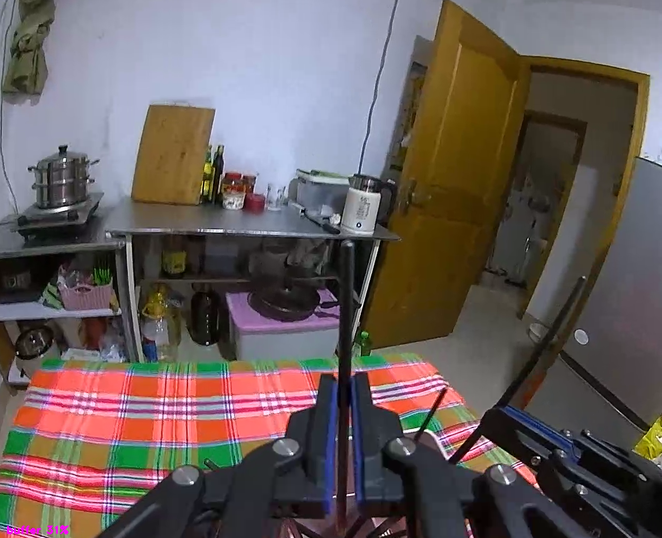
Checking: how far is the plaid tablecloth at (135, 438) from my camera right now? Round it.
The plaid tablecloth at (135, 438) has a depth from the camera of 32 cm.
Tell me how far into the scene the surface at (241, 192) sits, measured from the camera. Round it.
Seen from the camera, the surface at (241, 192) lies at a depth of 139 cm.
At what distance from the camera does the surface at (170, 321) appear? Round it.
Looking through the camera, the surface at (170, 321) is about 139 cm away.
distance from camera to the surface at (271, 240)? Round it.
The surface at (271, 240) appears at a camera distance of 157 cm.
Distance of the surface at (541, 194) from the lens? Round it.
The camera is separated from the surface at (541, 194) by 331 cm.
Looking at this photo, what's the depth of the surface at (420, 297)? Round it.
The camera is separated from the surface at (420, 297) by 182 cm.
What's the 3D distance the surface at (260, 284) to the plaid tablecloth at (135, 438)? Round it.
Going straight from the surface at (260, 284) to the plaid tablecloth at (135, 438) covers 118 cm.
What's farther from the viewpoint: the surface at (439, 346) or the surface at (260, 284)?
From the camera's viewpoint, the farther of the surface at (439, 346) and the surface at (260, 284) is the surface at (439, 346).
